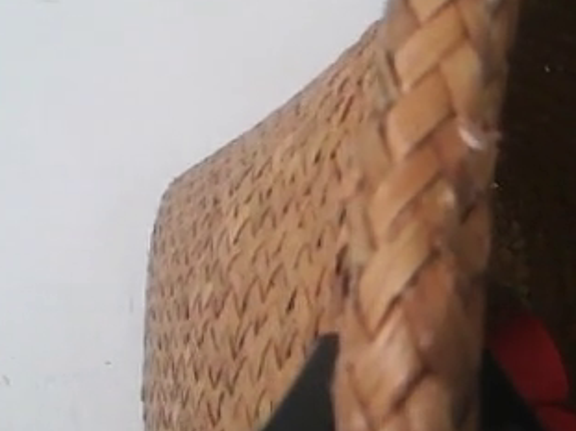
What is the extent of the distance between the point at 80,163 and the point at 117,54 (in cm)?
7.8

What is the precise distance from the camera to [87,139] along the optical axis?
0.47m

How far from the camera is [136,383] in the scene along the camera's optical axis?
39.8cm

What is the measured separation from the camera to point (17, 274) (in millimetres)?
419

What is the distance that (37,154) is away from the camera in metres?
0.46

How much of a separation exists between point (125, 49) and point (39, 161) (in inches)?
3.52

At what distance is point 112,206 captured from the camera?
0.45 metres

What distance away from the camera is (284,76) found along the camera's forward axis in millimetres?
519

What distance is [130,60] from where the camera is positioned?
1.661 ft

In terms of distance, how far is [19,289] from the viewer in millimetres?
415

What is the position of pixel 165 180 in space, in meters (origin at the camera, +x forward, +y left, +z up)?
(0.463, 0.060, 0.018)

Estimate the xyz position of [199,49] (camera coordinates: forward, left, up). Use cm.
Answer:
(52.0, 5.0, 9.5)

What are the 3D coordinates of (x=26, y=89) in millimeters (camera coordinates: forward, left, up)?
(481, 132, 65)

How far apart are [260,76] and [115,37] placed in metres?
0.08

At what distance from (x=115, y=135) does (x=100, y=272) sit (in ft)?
0.27

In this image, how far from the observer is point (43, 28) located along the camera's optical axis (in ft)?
1.67
